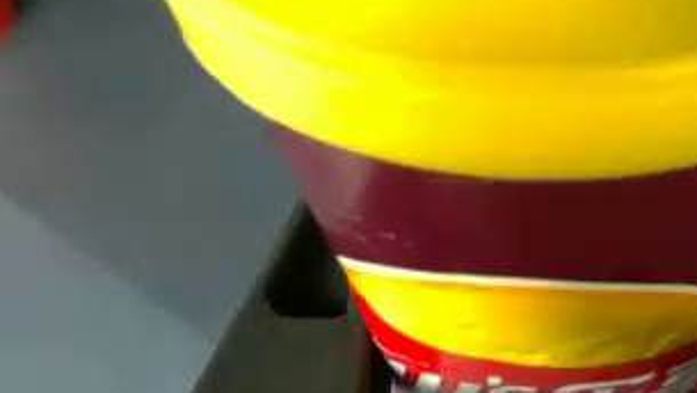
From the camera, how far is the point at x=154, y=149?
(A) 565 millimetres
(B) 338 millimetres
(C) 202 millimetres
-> B
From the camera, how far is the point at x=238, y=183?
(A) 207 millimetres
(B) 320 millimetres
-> B
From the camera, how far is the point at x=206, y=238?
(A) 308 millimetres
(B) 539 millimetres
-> A
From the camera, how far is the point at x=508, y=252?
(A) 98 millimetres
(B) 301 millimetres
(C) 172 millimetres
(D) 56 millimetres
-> D
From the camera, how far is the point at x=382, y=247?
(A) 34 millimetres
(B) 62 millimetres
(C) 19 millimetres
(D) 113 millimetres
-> B
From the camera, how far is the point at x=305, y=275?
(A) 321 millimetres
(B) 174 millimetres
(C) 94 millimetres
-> C
